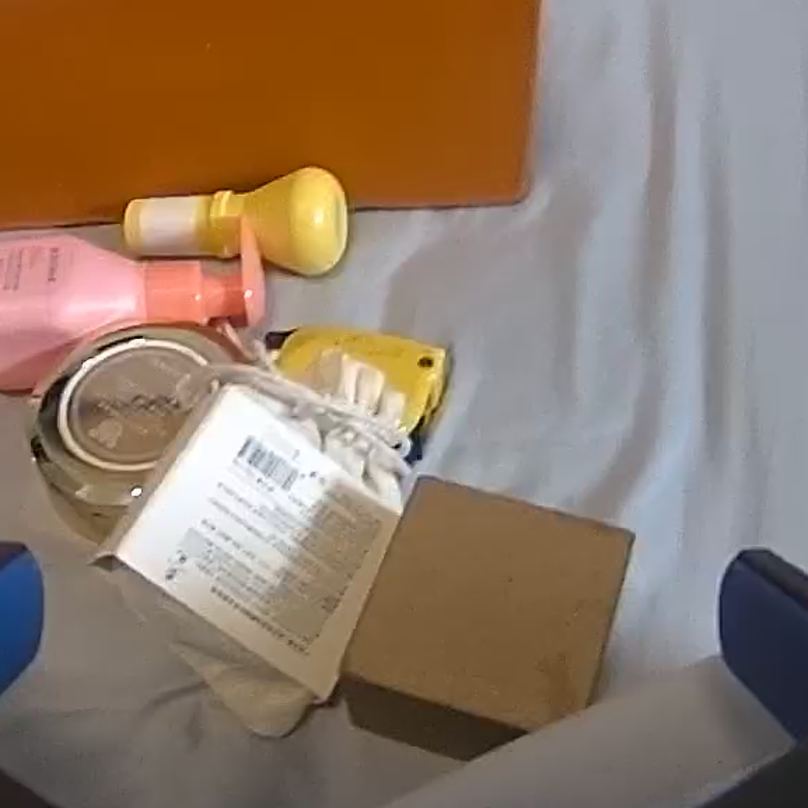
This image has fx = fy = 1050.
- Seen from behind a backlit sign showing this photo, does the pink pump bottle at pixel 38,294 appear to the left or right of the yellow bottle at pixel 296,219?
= right
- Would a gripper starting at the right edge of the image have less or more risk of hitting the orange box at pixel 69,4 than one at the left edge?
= less
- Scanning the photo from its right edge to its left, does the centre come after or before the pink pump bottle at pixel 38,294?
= before
